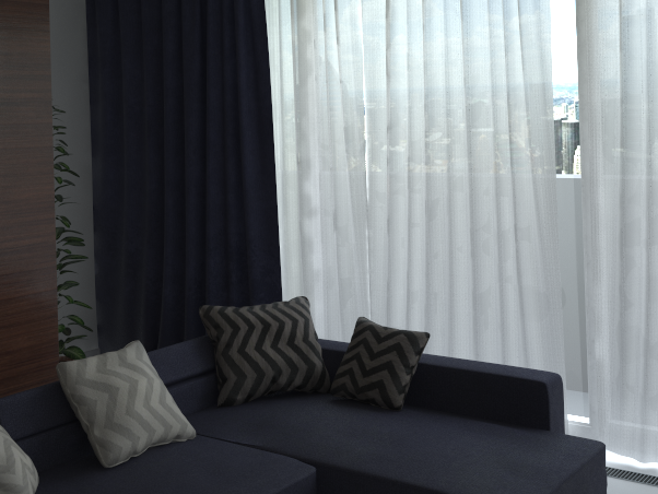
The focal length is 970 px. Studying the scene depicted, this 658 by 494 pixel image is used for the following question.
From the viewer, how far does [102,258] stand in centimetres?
664

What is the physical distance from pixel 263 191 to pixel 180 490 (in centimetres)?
247

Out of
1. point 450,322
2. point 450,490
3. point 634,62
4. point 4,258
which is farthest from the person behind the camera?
point 450,322

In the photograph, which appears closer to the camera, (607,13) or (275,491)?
(275,491)

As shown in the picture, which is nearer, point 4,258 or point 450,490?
point 450,490

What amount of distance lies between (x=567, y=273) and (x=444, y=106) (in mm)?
1059

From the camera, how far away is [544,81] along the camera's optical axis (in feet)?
15.6

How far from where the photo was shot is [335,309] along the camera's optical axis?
570 cm

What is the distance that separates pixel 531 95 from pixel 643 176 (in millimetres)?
665

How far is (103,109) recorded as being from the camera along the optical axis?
644 cm

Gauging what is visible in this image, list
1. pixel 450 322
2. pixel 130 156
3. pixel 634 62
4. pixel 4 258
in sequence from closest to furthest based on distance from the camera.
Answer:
pixel 634 62 → pixel 4 258 → pixel 450 322 → pixel 130 156

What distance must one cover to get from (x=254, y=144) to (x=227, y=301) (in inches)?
39.4

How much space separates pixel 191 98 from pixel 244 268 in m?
1.10

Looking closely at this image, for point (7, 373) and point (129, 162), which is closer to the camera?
point (7, 373)

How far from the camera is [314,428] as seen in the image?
4.23 m

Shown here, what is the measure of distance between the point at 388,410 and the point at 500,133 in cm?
150

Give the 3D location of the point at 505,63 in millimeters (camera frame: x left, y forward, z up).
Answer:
(-890, 4821, 918)

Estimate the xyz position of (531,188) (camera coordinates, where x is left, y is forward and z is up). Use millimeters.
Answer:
(-1017, 4903, 297)

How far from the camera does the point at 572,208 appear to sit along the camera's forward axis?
4887 mm

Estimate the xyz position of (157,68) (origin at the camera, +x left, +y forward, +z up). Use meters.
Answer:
(1.12, 6.18, 1.16)

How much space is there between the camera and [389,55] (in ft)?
17.0

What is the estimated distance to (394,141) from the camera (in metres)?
5.25

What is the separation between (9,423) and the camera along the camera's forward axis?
12.5 ft
